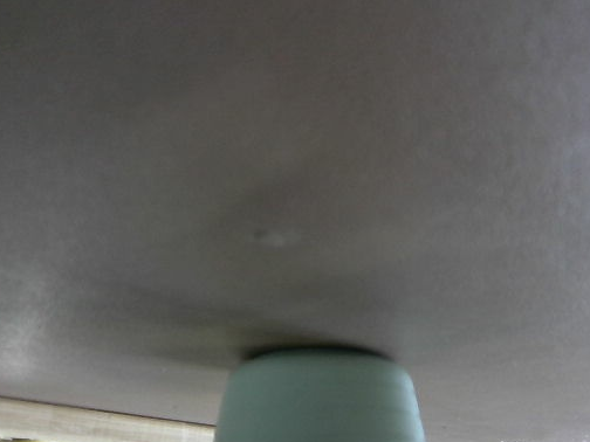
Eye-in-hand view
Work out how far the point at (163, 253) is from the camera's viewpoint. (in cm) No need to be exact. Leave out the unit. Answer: 9
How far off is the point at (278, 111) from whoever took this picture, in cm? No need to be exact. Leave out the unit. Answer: 6
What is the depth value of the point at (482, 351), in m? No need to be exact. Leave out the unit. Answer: 0.15
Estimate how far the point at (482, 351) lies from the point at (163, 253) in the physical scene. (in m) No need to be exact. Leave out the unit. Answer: 0.10
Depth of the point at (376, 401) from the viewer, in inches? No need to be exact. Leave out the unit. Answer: 5
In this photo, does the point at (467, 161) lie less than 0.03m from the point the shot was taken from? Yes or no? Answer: No.
